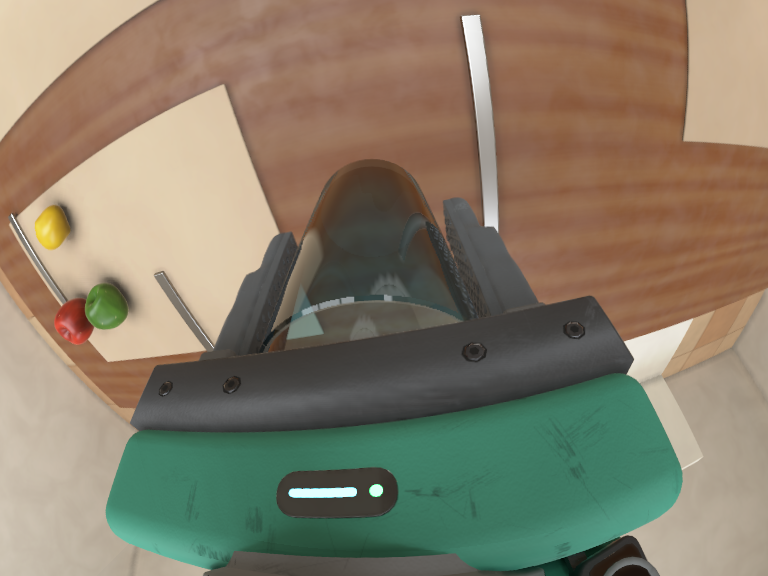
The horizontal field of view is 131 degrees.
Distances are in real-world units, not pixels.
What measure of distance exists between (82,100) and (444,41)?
376 mm

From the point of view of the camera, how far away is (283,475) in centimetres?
4.7

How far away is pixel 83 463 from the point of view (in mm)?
1584

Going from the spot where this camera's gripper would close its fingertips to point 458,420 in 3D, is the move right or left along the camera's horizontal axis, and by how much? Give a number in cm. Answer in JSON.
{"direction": "right", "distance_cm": 1.8}

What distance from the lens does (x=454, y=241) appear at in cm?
12.4

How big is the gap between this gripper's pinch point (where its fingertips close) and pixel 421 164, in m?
0.181

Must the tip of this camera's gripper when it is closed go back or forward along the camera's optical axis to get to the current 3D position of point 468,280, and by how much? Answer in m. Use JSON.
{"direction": "back", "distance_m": 0.042}

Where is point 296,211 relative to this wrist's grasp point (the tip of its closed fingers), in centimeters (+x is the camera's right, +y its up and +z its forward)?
(-8.2, 5.3, 17.6)

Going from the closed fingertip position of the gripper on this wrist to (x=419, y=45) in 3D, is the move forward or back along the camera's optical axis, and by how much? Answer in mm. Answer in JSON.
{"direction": "forward", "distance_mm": 80}

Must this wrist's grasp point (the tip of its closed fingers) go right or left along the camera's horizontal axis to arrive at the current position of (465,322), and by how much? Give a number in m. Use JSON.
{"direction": "right", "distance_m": 0.023}

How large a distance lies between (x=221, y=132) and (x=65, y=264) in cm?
34.8

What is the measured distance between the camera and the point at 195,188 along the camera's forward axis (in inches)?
11.68

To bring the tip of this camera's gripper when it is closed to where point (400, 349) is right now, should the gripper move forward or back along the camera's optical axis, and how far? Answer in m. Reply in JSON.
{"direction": "back", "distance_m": 0.086}

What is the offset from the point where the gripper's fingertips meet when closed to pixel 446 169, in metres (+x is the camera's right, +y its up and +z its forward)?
(0.066, 0.089, 0.154)

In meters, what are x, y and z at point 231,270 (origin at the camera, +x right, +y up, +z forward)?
(-0.178, 0.020, 0.364)

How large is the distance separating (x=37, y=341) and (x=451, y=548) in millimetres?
2912

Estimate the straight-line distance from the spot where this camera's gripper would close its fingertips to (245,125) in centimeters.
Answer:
20.9

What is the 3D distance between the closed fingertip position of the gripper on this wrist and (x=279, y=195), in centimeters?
20.2

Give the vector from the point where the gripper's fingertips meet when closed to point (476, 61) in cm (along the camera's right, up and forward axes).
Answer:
(8.5, 16.8, 8.3)

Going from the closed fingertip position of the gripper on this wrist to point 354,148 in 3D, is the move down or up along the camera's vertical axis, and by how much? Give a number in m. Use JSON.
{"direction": "up", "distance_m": 0.103}
